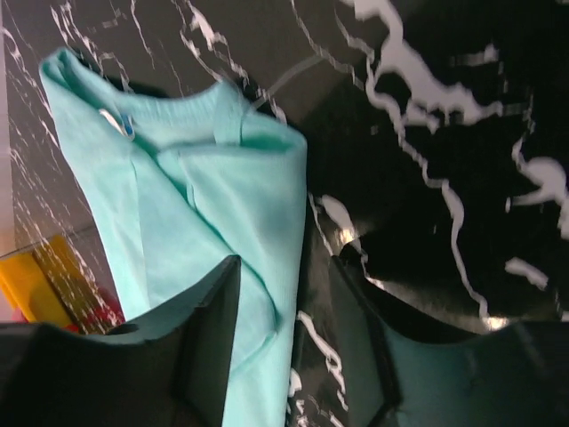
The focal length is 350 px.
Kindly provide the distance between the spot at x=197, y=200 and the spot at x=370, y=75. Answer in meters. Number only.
0.111

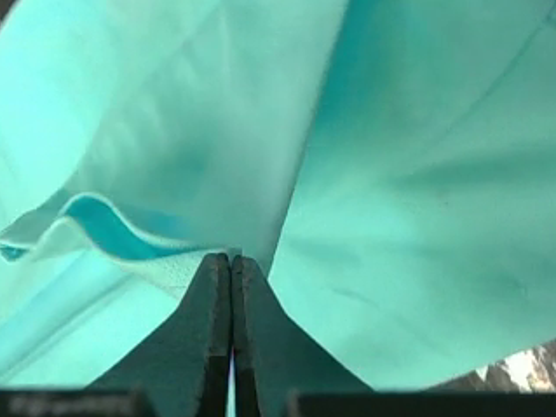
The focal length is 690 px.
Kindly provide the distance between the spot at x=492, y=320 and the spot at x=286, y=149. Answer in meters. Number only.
0.082

